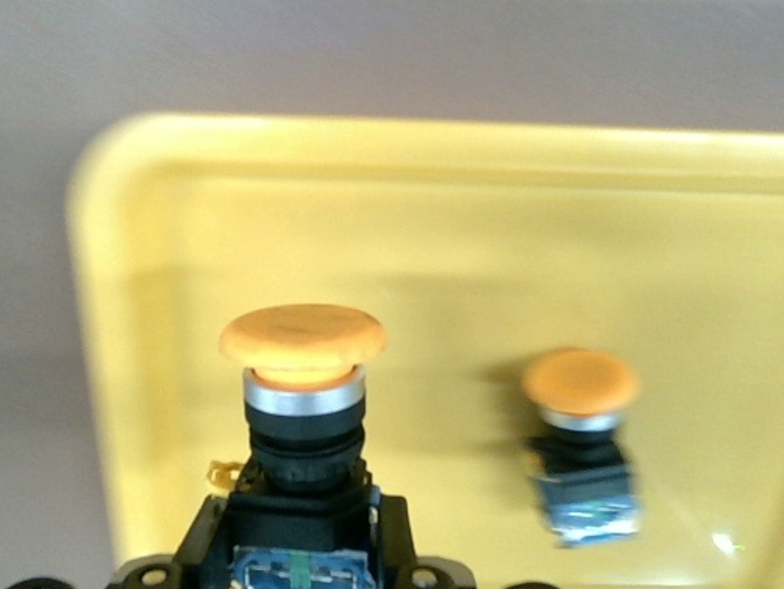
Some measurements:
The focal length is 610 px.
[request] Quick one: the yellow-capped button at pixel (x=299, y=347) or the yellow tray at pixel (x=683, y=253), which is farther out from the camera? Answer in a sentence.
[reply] Of the yellow tray at pixel (x=683, y=253) and the yellow-capped button at pixel (x=299, y=347), the more distant from the viewpoint is the yellow tray.
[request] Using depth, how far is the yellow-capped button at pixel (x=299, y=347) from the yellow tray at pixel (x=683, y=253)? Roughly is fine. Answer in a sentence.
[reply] A straight line from the yellow-capped button at pixel (x=299, y=347) to the yellow tray at pixel (x=683, y=253) would be 17 cm long.
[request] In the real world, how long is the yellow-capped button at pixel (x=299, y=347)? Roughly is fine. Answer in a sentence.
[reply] The estimate for the length of the yellow-capped button at pixel (x=299, y=347) is 4 cm.
